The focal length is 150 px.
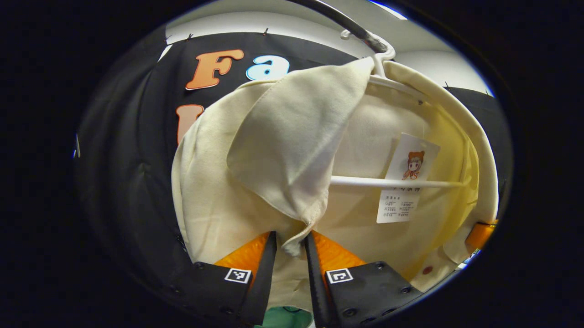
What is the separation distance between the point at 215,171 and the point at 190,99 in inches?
28.26

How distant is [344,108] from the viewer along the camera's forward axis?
0.248 ft

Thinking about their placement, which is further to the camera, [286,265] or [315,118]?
[286,265]

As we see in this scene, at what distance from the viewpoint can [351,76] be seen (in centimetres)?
7.3

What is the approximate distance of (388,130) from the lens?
86 mm

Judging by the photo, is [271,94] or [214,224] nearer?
[271,94]

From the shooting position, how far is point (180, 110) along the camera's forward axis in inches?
20.52

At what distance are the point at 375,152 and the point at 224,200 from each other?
12.7 cm

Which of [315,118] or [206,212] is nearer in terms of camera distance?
[315,118]

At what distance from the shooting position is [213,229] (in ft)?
0.358

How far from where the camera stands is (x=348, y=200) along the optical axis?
0.100 meters

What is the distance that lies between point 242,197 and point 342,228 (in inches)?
3.46

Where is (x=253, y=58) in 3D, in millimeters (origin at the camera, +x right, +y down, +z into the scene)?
(-214, -679, 576)

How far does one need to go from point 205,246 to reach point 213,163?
9.8 centimetres

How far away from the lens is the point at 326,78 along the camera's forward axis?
0.076 m

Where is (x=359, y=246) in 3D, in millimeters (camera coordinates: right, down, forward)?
(61, 84, 104)

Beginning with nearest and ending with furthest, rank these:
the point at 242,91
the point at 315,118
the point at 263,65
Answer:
the point at 315,118
the point at 242,91
the point at 263,65

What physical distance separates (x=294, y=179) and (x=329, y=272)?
66 mm

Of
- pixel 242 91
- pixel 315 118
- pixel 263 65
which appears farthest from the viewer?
pixel 263 65

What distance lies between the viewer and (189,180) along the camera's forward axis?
10.5 centimetres

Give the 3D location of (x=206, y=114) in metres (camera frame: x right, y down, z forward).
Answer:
(-0.079, -0.053, 0.109)

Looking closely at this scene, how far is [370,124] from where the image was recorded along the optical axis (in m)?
0.089

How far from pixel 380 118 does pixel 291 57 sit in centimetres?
87.7
